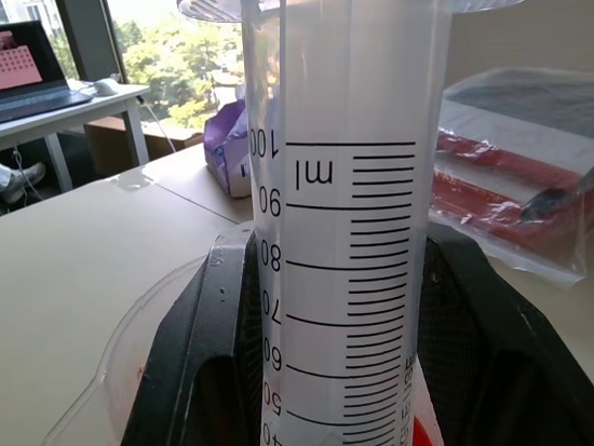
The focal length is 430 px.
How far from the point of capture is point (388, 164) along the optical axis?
0.068 metres

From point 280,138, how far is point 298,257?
20 mm

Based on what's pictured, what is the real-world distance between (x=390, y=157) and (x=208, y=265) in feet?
0.126

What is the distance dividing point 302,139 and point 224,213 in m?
0.367

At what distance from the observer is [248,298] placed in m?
0.074

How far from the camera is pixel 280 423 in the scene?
3.39 inches

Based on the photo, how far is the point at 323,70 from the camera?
0.212 feet

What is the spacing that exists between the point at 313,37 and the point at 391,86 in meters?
0.014

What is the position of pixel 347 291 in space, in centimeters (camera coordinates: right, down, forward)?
(0.9, 1.1, 7.3)

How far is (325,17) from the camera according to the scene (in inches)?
2.48

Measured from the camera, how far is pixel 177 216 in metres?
0.432

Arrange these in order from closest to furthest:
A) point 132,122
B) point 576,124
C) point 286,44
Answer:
point 286,44
point 576,124
point 132,122

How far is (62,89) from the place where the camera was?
1.027 metres

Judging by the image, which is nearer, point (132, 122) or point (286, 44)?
point (286, 44)

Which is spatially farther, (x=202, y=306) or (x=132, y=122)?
(x=132, y=122)

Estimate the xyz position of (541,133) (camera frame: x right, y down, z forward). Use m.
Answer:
(0.200, -0.073, 0.357)

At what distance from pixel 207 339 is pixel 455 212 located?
0.307 m

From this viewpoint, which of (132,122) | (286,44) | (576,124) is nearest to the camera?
(286,44)

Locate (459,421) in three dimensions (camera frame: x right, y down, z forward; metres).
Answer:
(0.026, 0.031, 0.069)

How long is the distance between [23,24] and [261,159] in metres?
1.181

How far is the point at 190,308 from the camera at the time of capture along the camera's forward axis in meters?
0.070

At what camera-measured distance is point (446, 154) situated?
14.38 inches

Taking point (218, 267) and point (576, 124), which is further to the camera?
point (576, 124)
